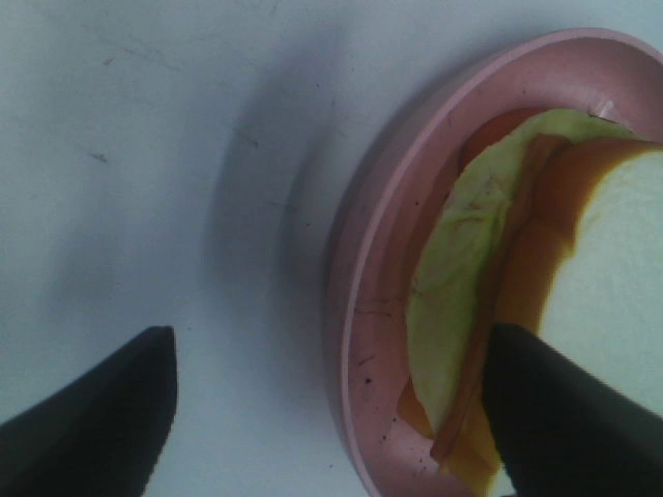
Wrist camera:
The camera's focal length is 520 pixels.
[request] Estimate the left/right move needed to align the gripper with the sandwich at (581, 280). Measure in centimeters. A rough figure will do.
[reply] Right 8 cm
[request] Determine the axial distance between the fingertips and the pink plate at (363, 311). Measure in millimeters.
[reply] 67 mm
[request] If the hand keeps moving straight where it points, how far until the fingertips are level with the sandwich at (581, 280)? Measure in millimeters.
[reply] 52 mm
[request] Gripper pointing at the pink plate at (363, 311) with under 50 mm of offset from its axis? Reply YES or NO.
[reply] YES
